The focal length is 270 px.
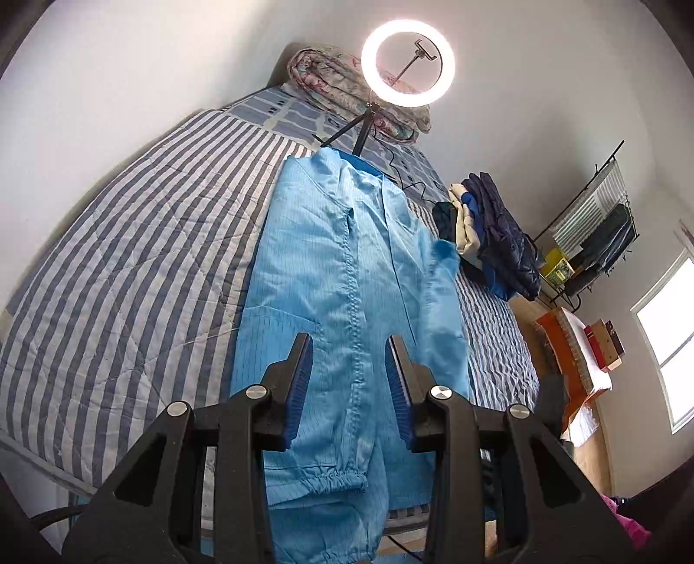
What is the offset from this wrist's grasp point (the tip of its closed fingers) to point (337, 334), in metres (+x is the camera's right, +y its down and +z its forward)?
(-0.013, 0.035, 0.179)

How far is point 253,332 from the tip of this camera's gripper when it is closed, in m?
0.146

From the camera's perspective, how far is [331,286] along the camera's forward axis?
351mm

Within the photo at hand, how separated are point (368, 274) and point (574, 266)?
8.907ft

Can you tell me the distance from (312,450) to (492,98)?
2.049m

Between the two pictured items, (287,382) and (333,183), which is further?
(333,183)

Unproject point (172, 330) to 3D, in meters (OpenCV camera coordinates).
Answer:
(-0.167, 0.053, 0.211)

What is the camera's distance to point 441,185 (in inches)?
49.79

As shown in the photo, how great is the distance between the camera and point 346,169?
586mm

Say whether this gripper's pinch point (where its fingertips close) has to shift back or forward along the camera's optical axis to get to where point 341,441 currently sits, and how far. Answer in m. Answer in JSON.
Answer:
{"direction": "forward", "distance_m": 0.093}

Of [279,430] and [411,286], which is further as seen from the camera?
[411,286]

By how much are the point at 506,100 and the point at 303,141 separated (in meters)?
1.637

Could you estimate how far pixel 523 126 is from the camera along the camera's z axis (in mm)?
1453

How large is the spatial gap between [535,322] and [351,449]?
197.8cm

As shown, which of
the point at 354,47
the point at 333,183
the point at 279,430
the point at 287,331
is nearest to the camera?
the point at 279,430

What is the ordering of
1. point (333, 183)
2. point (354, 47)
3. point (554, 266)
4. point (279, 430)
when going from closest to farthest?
point (279, 430) < point (333, 183) < point (354, 47) < point (554, 266)

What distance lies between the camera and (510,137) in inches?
60.64

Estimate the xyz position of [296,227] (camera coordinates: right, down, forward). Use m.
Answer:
(-0.075, -0.069, 0.381)

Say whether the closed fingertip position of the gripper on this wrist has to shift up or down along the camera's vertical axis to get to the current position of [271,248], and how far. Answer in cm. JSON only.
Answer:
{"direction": "up", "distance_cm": 6.8}

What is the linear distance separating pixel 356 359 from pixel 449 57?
753 mm

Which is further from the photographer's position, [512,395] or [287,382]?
[512,395]

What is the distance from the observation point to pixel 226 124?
49.7cm

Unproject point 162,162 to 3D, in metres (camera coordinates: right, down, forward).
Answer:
(-0.298, -0.179, 0.325)

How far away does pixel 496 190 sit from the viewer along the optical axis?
0.668 metres

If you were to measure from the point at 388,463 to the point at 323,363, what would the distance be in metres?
0.134

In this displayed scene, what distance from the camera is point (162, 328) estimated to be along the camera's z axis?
20.6cm

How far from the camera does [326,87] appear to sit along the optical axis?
3.212 feet
